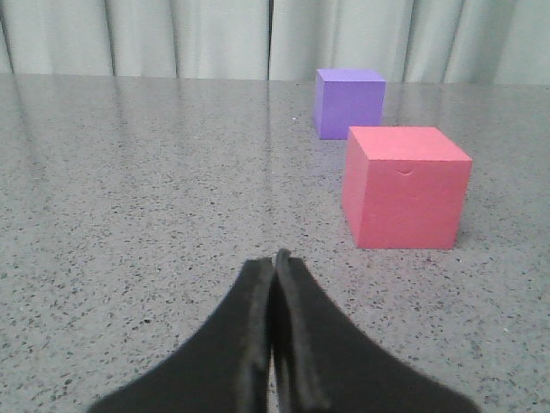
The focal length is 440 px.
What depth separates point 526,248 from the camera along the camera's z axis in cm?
28.3

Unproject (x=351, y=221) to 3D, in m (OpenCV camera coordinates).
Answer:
(0.051, 0.010, 0.293)

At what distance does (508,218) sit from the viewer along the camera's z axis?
31.6 cm

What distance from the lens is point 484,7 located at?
64.3 centimetres

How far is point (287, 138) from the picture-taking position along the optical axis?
454 mm

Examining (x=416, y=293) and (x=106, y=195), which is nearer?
(x=416, y=293)

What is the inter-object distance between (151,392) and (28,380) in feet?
0.52

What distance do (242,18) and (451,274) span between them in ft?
1.72

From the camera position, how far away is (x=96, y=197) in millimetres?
330

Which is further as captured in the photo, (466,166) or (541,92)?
(541,92)

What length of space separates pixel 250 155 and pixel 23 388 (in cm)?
26.8

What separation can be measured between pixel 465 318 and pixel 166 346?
14.6 centimetres

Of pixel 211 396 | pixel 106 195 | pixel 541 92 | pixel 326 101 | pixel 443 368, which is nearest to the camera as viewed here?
pixel 211 396

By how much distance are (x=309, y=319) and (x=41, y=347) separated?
0.17 m

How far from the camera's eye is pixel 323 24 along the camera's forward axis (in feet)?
2.18

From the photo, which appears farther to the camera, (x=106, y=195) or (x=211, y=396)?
(x=106, y=195)

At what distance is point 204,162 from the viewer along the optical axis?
0.40 metres

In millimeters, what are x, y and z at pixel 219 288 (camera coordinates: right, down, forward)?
(-30, 44, 242)

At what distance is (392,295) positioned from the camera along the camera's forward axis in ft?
0.79

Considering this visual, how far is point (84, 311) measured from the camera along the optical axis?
224 millimetres

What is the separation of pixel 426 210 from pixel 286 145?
0.20 meters

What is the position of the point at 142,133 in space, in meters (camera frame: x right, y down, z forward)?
(-0.139, -0.076, 0.460)

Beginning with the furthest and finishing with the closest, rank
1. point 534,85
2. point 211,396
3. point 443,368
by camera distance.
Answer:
point 534,85, point 443,368, point 211,396
